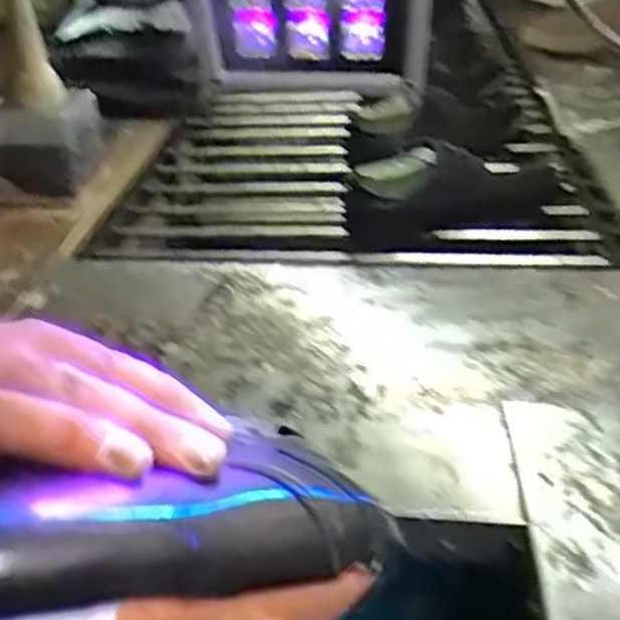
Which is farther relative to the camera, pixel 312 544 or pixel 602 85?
pixel 602 85

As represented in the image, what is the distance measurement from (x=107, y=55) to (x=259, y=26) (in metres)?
1.061

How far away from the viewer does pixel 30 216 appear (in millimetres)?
836

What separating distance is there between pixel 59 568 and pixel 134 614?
0.028 m

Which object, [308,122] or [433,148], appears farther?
[308,122]

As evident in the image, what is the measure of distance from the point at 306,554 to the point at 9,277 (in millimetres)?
581

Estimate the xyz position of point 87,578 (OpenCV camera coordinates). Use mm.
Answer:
(-54, 65, 176)

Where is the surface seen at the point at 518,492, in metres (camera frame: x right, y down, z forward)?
(0.128, 0.112, 0.462)

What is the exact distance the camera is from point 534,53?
1.331 metres

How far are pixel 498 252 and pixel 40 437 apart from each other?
66.2 cm

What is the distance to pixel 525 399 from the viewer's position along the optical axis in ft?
1.756

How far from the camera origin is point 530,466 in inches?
18.69

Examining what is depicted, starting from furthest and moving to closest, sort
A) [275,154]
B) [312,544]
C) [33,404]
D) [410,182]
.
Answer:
[275,154]
[410,182]
[312,544]
[33,404]

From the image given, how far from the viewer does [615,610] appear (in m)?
0.385

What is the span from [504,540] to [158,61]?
1074 mm

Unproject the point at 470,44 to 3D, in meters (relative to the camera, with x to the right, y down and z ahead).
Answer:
(0.310, -0.513, 1.396)

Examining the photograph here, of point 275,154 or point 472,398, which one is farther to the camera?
point 275,154

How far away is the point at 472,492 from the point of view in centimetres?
46.3

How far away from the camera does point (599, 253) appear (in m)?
0.812

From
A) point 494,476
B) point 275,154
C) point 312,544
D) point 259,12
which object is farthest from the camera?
point 275,154

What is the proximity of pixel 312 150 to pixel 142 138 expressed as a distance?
9.88 inches

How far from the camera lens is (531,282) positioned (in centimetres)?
72.6

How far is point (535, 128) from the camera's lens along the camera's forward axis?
1.192 m
